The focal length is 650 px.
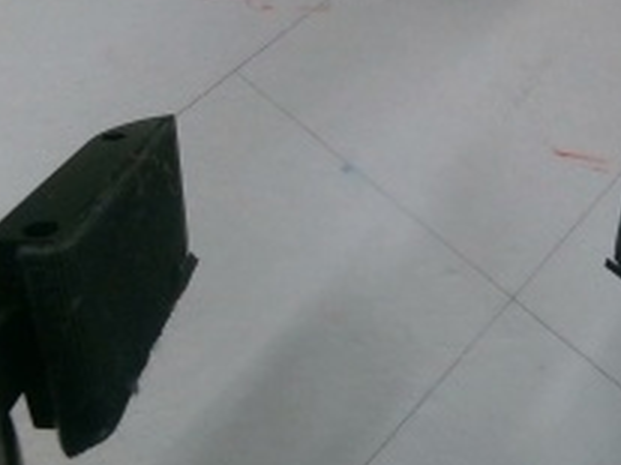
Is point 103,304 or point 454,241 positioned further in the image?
point 454,241

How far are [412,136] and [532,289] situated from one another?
48 mm

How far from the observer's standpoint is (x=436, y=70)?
171mm

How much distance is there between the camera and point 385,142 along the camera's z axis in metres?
0.16

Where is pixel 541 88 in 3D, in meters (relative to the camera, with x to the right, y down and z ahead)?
(0.061, -0.038, 0.166)

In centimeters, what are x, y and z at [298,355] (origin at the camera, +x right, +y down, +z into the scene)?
(-0.2, 2.6, 14.0)

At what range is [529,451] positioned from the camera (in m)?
0.13

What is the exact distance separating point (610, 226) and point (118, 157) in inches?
4.39

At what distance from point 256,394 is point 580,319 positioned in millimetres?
72

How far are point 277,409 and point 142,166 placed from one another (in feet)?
0.21

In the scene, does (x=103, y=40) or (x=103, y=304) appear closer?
(x=103, y=304)

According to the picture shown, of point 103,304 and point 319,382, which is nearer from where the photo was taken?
point 103,304

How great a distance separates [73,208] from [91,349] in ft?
0.06

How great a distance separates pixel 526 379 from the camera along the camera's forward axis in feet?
0.44

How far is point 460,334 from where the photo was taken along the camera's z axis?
14.0cm

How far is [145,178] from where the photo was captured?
9.5 centimetres

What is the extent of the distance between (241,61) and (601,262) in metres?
0.10

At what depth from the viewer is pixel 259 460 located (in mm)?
132

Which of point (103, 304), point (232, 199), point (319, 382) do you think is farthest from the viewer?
point (232, 199)

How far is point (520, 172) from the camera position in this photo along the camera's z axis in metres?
0.16

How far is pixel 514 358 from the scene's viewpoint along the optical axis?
136 millimetres

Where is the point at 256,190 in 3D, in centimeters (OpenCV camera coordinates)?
(-1.3, -1.0, 15.9)

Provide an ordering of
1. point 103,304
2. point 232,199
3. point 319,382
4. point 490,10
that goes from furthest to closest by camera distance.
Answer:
point 490,10
point 232,199
point 319,382
point 103,304
